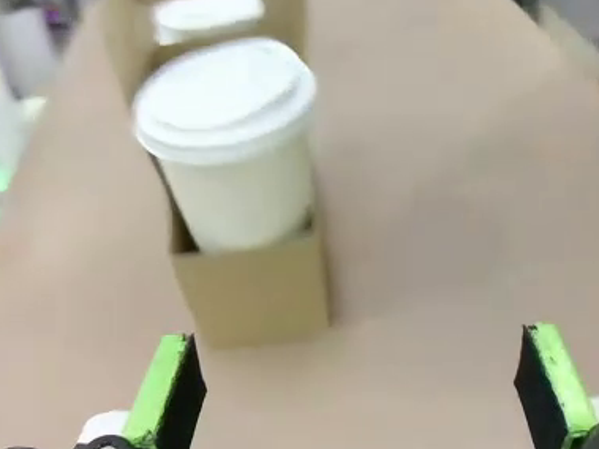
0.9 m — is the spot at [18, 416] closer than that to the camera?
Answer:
yes
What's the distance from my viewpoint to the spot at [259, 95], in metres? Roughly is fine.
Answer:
0.26 m
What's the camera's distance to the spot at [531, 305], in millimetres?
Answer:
359 mm
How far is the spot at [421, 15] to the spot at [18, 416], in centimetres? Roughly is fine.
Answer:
62 cm
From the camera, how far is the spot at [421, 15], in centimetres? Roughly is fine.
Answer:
68 cm
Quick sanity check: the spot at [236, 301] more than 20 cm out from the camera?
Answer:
yes
